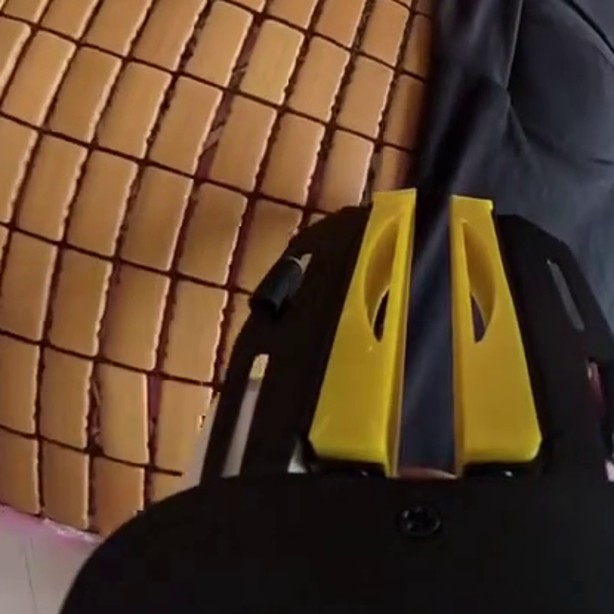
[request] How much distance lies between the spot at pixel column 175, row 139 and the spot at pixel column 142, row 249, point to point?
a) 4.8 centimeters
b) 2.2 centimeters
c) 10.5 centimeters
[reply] a
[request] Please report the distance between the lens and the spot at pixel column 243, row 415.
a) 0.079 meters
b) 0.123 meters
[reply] a
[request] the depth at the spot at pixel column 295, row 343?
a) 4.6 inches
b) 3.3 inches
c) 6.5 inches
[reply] b
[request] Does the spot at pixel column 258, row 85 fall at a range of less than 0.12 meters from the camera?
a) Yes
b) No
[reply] b
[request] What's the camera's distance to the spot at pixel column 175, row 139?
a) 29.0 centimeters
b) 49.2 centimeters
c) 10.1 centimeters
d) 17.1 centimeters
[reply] d
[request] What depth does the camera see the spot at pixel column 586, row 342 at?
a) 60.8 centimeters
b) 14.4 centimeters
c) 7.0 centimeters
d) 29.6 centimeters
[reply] c
